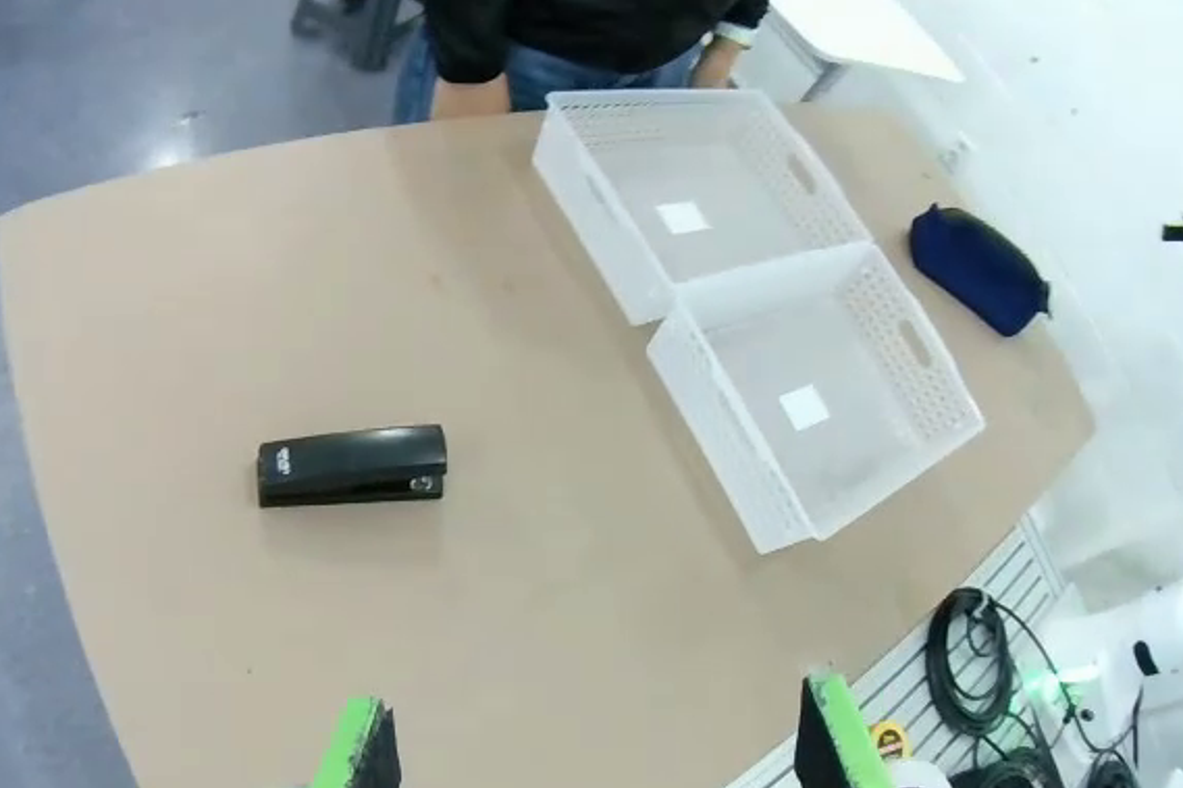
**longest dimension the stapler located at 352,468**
Approx. 114 millimetres.

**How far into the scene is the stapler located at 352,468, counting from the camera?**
Approx. 431 millimetres.

